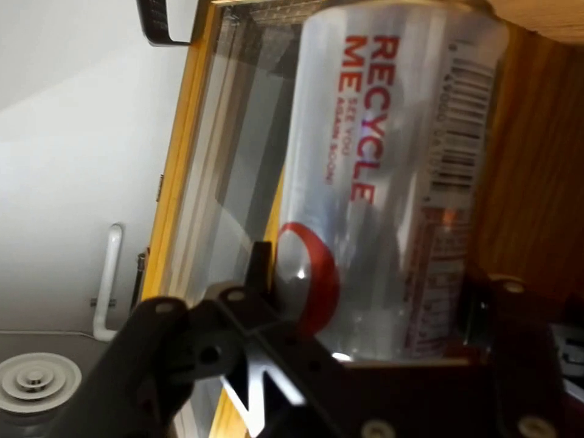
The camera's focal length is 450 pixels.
The distance between the lens and the surface at (488, 50) is 4.4 inches.
The silver can at (392, 140) is at a depth of 4.4 inches.
The straight-line distance between the silver can at (392, 140) and the surface at (190, 383) is 3.2 inches.
Measured in 3D, the distance from the surface at (171, 239) to the surface at (488, 50) is 24.7 inches.
